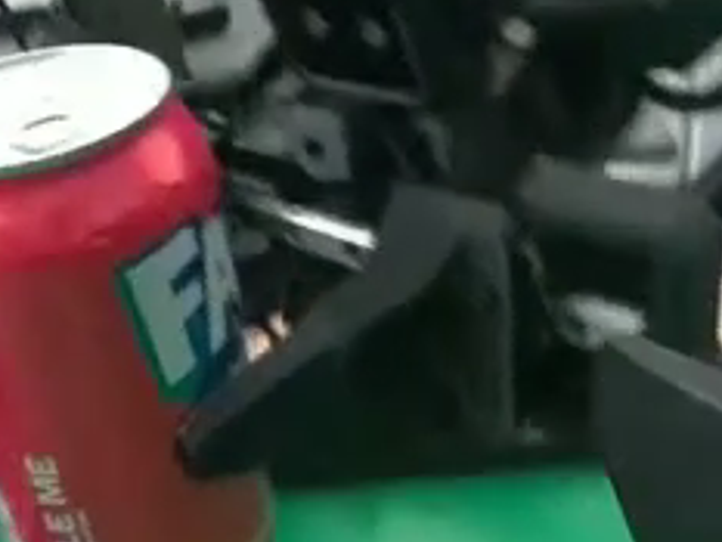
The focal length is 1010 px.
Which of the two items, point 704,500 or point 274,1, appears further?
point 274,1

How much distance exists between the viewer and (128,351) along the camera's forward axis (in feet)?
0.62

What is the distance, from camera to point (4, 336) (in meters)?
0.18

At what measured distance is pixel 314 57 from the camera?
0.27 metres

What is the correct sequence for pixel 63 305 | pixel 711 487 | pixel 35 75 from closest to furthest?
pixel 711 487 < pixel 63 305 < pixel 35 75

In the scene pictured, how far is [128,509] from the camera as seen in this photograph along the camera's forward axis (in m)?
0.20

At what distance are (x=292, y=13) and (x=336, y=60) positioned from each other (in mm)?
17

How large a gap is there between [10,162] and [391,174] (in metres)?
0.11

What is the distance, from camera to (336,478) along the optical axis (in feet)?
1.78

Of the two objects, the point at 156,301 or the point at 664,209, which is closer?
the point at 156,301

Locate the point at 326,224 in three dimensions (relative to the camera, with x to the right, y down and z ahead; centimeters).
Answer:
(-1.0, -1.3, 27.0)

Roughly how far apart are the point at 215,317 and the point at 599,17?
13.4 centimetres

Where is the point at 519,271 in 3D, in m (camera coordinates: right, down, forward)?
(0.031, 0.000, 0.220)

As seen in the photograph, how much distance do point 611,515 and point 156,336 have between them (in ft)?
1.23

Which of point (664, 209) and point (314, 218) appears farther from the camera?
point (314, 218)

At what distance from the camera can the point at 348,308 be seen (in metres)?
0.21

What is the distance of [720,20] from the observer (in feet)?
0.88

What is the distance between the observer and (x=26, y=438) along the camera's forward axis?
0.19 meters

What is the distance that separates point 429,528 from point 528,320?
30.8 cm

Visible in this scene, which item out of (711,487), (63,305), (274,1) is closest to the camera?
(711,487)

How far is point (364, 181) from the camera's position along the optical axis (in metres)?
0.26

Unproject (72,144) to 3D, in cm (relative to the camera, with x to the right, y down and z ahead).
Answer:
(-5.3, -2.3, 17.7)

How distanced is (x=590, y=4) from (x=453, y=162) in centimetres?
5.8
